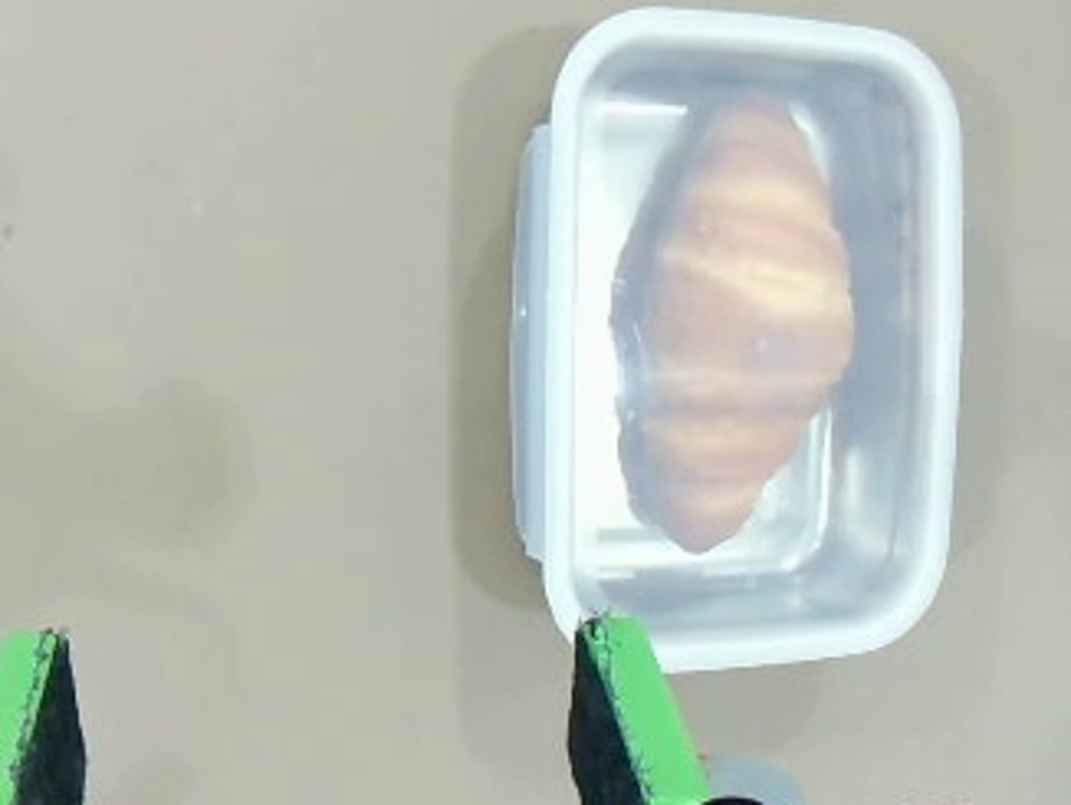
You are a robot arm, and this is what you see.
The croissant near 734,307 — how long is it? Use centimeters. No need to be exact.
14
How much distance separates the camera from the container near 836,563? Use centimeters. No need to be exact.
40
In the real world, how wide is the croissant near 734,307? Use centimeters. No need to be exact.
8
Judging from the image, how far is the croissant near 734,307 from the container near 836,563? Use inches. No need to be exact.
4
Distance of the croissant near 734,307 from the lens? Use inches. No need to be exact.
15
